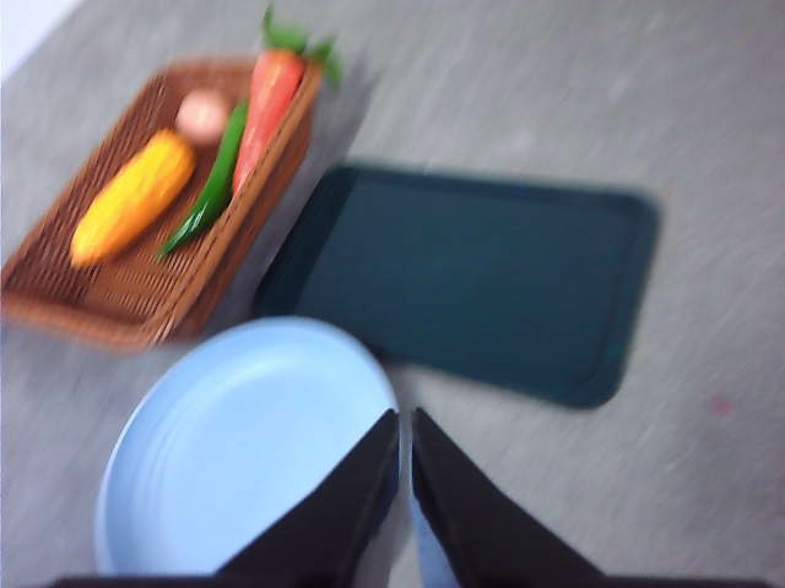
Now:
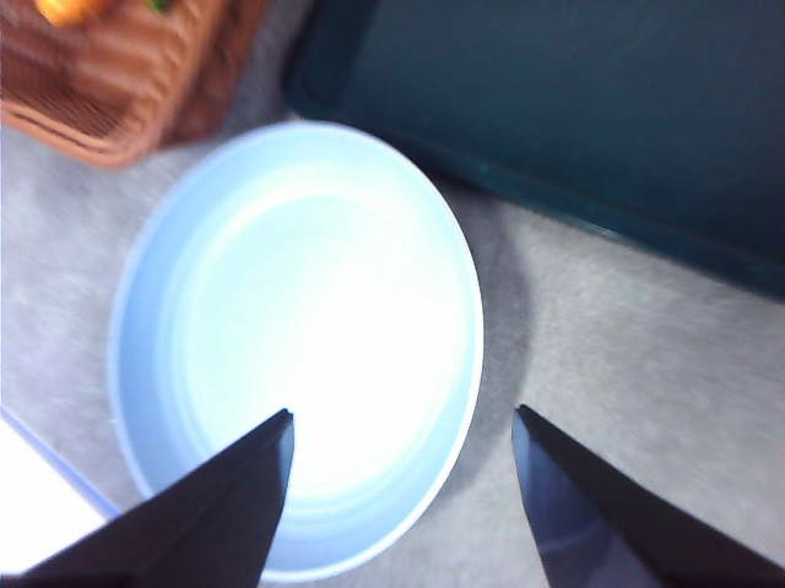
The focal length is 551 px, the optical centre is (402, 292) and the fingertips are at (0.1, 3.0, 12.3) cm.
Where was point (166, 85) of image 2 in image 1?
[173, 299]
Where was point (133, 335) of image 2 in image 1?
[125, 477]
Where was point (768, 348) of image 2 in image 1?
[571, 437]
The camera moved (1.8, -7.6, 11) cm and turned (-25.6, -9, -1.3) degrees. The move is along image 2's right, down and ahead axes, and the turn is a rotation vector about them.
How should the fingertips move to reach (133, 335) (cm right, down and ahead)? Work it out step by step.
In image 1: (125, 477)
Lens distortion: small
With the camera's turn undone = (125, 477) rotated by (25.6, 9, 1.3) degrees = (235, 215)
Shift in y = 215 - 335 = -120 px
Pixels from centre = 215 - 292 = -77 px
Depth = (focal length × move down - pixels from centre × move ahead) / shift = (551 × (-7.6) - (-77) × 11) / (-120) = (-4187.6 - (-847)) / (-120) = -3340.6 / (-120) = 27.8 cm
Right of the camera = (x - centre x) × depth / focal length = (133 - 402) × 27.8 / 551 = -13.6 cm
Down from the camera = (y - centre y) × depth / focal length = (335 - 292) × 27.8 / 551 = 2.2 cm
From the fingertips = (right, down, depth) - fingertips = (-13.6, 2.2, 27.8) - (0.1, 3.0, 12.3) = (-13.7, -0.8, 15.5) cm
Is that point where the fingertips would close? no
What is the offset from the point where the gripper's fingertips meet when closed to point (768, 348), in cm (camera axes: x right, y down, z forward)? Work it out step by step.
In image 1: (571, 437)
Lens distortion: small
With the camera's turn undone = (571, 437) rotated by (25.6, 9, 1.3) degrees = (668, 192)
Shift in y = 192 - 348 = -156 px
Pixels from centre = 192 - 292 = -100 px
Depth = (focal length × move down - pixels from centre × move ahead) / shift = (551 × (-7.6) - (-100) × 11) / (-156) = (-4187.6 - (-1100)) / (-156) = -3087.6 / (-156) = 19.8 cm
Right of the camera ≈ 13.0 cm
Down from the camera ≈ 2.0 cm
From the fingertips = (right, down, depth) - fingertips = (13.0, 2.0, 19.8) - (0.1, 3.0, 12.3) = (12.9, -1.0, 7.5) cm
Is that point where the fingertips would close? no
